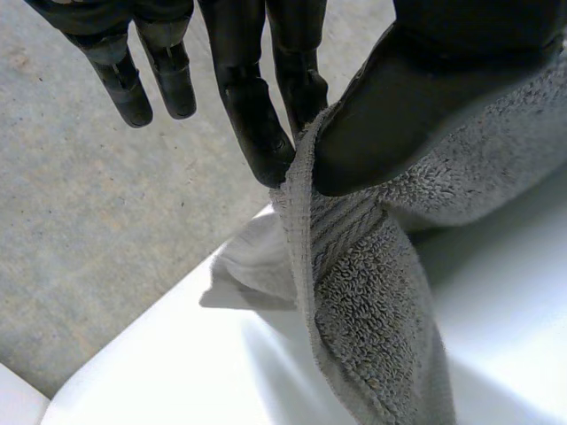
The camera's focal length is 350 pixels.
[INFO] the surface at (257, 190) depth estimate: 648 millimetres.
[INFO] depth to the grey floor at pixel (97, 231): 559 millimetres.
[INFO] camera depth of the surface at (202, 59): 592 millimetres.
[INFO] depth to the surface at (98, 170): 552 millimetres.
[INFO] depth to the surface at (177, 159): 593 millimetres.
[INFO] the surface at (19, 236) camera distance: 523 millimetres.
[INFO] sensor-to-surface at (232, 364) distance: 281 millimetres.
[INFO] range to the surface at (43, 143): 522 millimetres.
